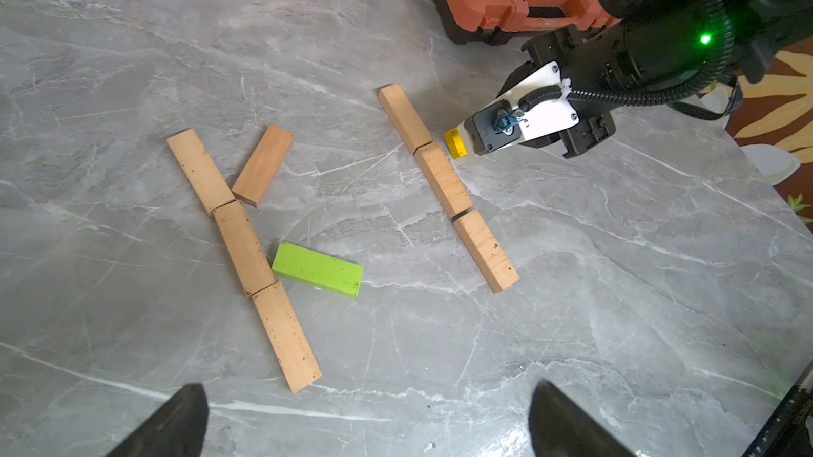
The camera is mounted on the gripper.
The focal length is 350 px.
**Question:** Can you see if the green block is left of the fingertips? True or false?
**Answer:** True.

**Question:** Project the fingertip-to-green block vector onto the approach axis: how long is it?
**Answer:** The along-axis distance from the fingertips to the green block works out to 176 millimeters.

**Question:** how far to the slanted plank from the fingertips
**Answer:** The straight-line distance between the gripper tips and the slanted plank is 254 millimeters.

